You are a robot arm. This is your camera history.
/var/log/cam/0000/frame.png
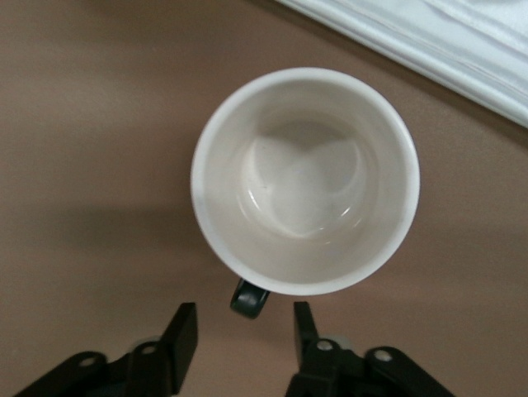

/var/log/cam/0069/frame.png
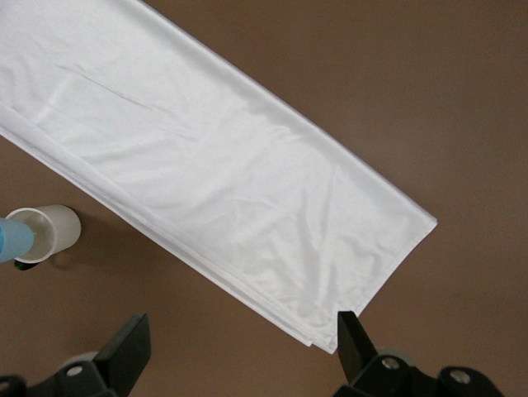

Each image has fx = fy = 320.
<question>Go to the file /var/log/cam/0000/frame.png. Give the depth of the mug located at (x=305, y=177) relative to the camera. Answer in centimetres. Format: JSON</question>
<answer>{"result_cm": 19.8}</answer>
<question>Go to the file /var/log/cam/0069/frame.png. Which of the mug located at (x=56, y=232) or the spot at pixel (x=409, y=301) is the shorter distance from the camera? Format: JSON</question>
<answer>{"result": "mug located at (x=56, y=232)"}</answer>
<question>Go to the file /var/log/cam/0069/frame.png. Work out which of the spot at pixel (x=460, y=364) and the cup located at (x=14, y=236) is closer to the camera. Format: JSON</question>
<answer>{"result": "cup located at (x=14, y=236)"}</answer>
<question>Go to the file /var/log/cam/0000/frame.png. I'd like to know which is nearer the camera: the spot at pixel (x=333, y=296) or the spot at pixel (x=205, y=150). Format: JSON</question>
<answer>{"result": "spot at pixel (x=205, y=150)"}</answer>
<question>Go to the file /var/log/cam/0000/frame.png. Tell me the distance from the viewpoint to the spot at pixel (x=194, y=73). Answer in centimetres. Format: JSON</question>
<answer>{"result_cm": 21.5}</answer>
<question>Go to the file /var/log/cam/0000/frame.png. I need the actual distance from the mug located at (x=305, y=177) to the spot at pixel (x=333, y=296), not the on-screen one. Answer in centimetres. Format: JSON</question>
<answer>{"result_cm": 8.6}</answer>
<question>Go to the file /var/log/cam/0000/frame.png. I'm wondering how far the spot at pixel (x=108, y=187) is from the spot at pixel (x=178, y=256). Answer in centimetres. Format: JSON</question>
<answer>{"result_cm": 6.9}</answer>
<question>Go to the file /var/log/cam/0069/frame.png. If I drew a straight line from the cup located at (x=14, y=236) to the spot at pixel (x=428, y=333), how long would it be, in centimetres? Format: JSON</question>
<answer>{"result_cm": 75.8}</answer>
